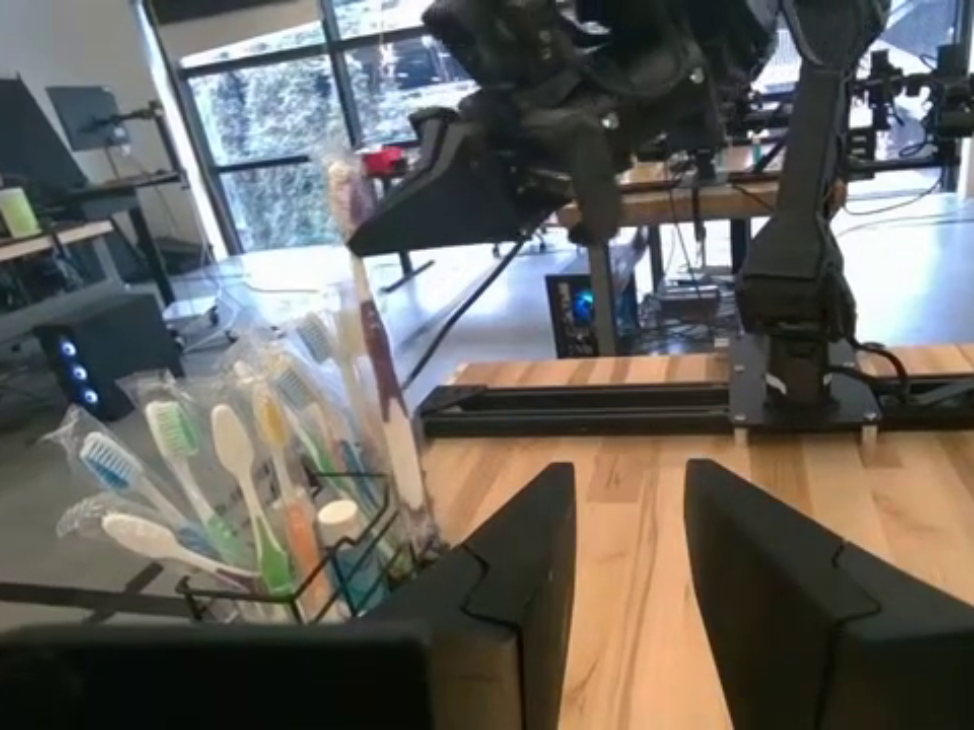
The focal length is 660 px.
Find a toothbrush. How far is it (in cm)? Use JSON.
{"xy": [232, 439], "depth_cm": 30.4}
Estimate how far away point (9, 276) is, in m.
3.160
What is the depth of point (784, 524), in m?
0.080
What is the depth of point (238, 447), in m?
0.306
